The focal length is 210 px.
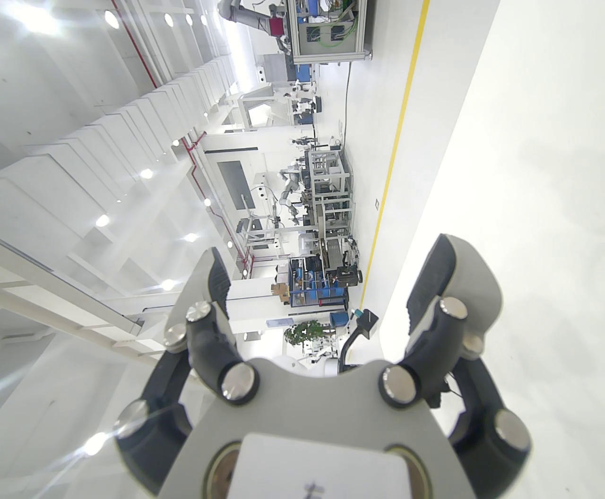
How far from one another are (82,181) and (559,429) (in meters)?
3.681

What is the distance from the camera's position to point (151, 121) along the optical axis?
3.199 meters

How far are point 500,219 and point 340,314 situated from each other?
235.64 inches

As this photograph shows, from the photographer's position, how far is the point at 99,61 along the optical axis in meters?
2.936

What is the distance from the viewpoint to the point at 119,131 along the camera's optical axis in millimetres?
2736

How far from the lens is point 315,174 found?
3.954m

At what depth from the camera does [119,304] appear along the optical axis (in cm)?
377.7

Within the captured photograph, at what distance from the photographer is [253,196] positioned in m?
6.193

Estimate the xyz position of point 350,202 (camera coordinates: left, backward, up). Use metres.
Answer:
(-0.591, -4.281, 0.622)

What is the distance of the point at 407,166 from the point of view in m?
1.934

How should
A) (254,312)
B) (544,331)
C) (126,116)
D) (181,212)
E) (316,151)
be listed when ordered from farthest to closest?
(254,312) → (181,212) → (316,151) → (126,116) → (544,331)

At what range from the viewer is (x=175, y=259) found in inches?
186.38

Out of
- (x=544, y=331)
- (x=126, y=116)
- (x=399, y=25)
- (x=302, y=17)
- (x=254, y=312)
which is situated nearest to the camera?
(x=544, y=331)

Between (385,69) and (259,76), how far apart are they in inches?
182.98

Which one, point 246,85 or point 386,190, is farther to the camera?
point 246,85

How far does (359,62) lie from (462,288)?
3.744 m

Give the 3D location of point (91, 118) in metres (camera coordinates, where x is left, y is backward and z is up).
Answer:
(3.161, -2.895, 1.577)

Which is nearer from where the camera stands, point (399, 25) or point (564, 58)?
point (564, 58)

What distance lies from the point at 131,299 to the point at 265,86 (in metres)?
5.623

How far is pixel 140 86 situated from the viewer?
3575mm

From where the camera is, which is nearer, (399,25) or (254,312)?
(399,25)

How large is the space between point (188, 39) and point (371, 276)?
6095 mm

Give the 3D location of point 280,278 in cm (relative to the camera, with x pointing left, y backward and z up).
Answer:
(106.5, -564.3, -121.4)
